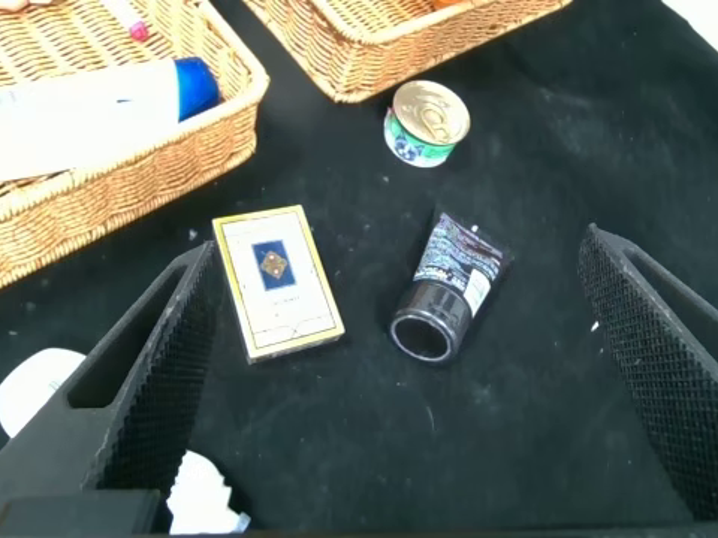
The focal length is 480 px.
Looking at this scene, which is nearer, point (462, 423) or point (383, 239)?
point (462, 423)

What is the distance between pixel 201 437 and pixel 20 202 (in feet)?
0.508

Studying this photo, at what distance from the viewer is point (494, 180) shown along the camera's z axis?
0.416 m

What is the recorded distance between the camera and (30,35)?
13.84 inches

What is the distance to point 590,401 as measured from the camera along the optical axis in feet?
1.143

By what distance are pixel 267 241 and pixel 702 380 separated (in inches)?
10.59

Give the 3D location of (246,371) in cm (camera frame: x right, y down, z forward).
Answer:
(-6.9, 6.3, 29.6)

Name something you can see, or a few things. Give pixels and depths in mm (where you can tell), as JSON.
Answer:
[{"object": "card box", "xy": [277, 283], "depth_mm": 310}, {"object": "tin can", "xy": [427, 123], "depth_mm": 376}, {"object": "black tube", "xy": [449, 284], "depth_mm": 315}, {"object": "white bottle", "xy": [36, 392]}]

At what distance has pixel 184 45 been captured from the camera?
363 millimetres

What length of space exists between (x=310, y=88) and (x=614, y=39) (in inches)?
15.73

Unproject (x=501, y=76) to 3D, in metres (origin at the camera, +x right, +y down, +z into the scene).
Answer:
(0.143, -0.192, 0.480)

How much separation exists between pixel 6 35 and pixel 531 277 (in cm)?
43.1

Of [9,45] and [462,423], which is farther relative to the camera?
[9,45]

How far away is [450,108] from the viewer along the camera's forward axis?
1.275ft

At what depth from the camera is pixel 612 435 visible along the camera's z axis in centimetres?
34.1

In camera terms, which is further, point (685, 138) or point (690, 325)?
point (685, 138)

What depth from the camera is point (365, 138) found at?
397 mm

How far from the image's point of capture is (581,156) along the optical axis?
1.511 feet
